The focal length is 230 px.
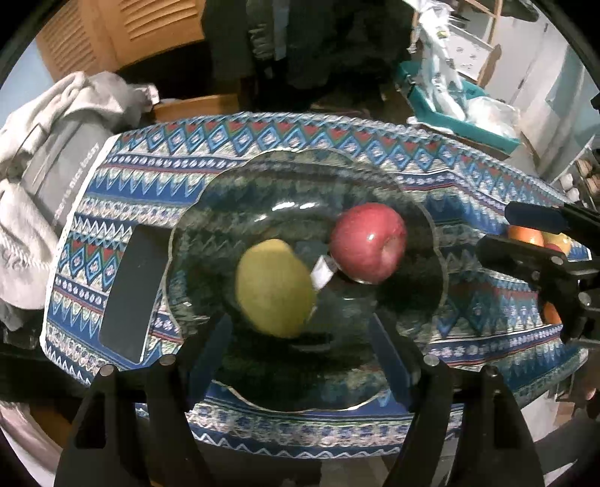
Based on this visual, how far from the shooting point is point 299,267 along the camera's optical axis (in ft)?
0.577

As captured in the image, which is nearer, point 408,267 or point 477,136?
point 408,267

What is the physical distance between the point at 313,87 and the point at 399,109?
0.224 m

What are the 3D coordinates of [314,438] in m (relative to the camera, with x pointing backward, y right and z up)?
(-0.150, 0.014, -0.160)

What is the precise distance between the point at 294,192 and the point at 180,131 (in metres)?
0.213

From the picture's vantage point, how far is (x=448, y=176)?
0.236 m

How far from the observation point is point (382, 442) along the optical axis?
0.144 m

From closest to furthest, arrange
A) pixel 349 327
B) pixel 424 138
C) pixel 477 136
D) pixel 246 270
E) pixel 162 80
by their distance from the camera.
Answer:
1. pixel 246 270
2. pixel 349 327
3. pixel 424 138
4. pixel 477 136
5. pixel 162 80

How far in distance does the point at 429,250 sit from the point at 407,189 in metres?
0.106

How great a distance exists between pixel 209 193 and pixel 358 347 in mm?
208

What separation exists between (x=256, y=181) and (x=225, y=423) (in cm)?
24.1

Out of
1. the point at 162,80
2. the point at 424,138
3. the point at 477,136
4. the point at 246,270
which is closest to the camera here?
the point at 246,270

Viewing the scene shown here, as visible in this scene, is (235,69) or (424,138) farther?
(235,69)

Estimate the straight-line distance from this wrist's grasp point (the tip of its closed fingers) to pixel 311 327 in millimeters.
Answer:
76

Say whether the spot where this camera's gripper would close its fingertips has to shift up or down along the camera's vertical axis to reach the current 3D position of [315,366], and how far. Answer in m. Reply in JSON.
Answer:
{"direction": "down", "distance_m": 0.062}

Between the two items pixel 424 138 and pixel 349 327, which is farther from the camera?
pixel 424 138

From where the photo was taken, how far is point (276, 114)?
282mm

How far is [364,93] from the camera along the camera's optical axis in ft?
2.011

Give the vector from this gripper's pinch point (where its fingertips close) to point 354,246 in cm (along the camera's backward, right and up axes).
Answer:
(-4.5, 4.4, 3.9)

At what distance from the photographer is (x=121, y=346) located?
0.178m

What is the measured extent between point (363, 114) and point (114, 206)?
70.2cm

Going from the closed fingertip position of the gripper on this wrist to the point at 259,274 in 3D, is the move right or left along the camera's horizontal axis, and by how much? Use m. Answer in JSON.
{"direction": "left", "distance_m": 0.028}

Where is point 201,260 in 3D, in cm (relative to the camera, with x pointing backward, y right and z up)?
(-23.0, -10.3, -0.9)

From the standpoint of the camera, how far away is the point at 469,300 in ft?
0.607

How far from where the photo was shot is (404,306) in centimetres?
18.7

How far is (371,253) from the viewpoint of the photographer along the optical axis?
0.172 metres

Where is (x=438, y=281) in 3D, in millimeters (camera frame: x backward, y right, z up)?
(-170, 120, -24)
